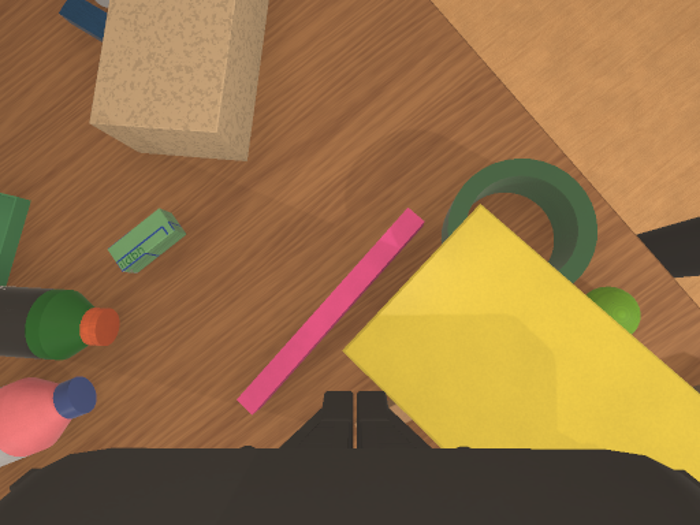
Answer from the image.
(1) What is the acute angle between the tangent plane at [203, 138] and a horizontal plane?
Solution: 90°
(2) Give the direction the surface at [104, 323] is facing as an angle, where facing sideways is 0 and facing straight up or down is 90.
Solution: 1°
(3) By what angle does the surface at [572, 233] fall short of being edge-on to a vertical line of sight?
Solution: 1°
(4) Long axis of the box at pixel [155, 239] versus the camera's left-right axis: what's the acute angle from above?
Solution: 37°
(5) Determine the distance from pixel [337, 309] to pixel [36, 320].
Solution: 227mm
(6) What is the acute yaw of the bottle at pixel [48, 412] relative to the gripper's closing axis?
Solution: 21°
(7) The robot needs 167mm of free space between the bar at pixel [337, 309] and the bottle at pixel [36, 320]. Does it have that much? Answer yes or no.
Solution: No
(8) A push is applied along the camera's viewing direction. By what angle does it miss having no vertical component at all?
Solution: 82°
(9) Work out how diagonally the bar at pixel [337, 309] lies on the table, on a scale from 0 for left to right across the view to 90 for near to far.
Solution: 48°
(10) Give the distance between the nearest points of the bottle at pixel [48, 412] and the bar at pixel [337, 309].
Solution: 119mm
